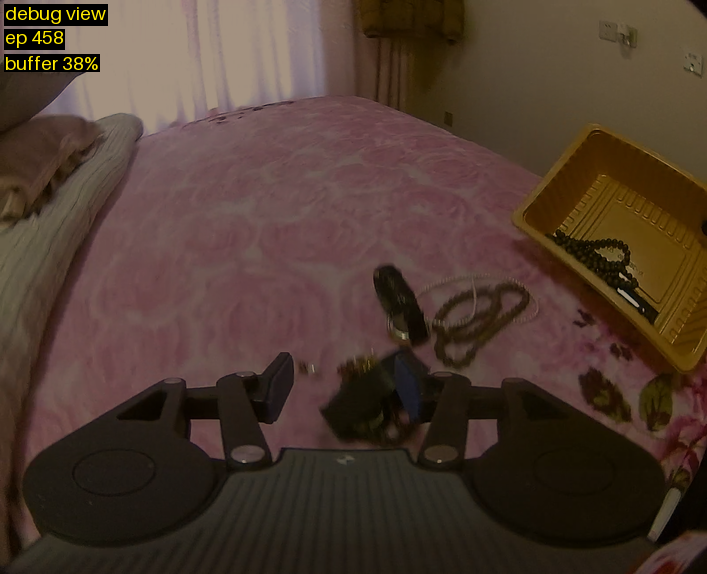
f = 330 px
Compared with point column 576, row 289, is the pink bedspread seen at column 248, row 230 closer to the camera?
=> No
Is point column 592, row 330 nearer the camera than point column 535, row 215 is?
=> Yes
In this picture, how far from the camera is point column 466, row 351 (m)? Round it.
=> 0.25
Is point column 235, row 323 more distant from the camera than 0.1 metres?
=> Yes
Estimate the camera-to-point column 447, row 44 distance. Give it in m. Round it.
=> 1.46
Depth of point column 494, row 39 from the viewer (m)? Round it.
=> 1.24
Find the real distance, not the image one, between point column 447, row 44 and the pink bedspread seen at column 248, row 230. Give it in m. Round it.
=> 1.80
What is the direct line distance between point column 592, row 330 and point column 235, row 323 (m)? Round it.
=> 0.34
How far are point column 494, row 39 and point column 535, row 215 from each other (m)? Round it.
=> 1.59
